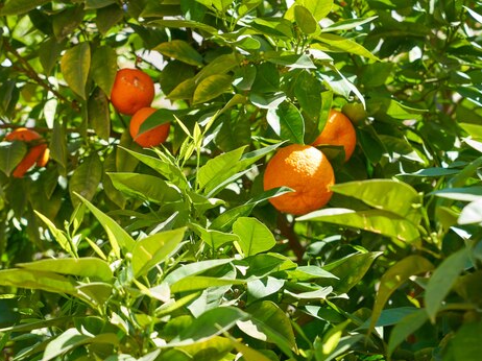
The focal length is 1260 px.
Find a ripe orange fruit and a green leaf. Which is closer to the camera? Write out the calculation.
Ripe orange fruit: pixel (299, 178), depth: about 136.3 cm
Green leaf: pixel (368, 222), depth: about 107.5 cm
Depths: 107.5 < 136.3
Closer to the camera: green leaf
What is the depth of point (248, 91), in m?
1.427
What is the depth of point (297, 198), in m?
1.384
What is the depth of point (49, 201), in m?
1.655
